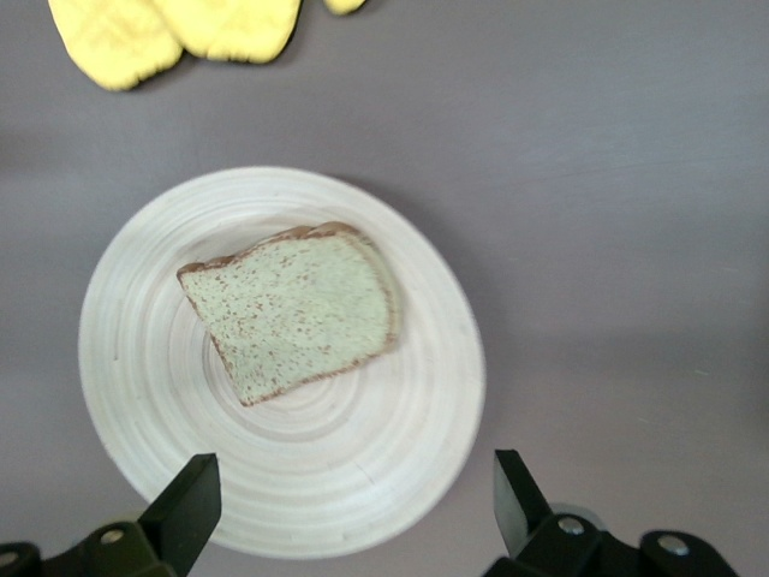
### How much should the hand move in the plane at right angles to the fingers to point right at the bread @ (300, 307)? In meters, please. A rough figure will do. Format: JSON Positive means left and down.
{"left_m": 0.05, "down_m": -0.03}

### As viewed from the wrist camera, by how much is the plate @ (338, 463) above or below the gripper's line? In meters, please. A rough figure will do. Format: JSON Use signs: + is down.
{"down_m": 0.10}

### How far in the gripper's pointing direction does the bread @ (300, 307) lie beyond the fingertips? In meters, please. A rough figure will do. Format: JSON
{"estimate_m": 0.17}

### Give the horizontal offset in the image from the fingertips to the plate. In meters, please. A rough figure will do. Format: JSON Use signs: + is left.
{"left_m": 0.03}

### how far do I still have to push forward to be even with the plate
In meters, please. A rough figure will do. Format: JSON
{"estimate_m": 0.20}

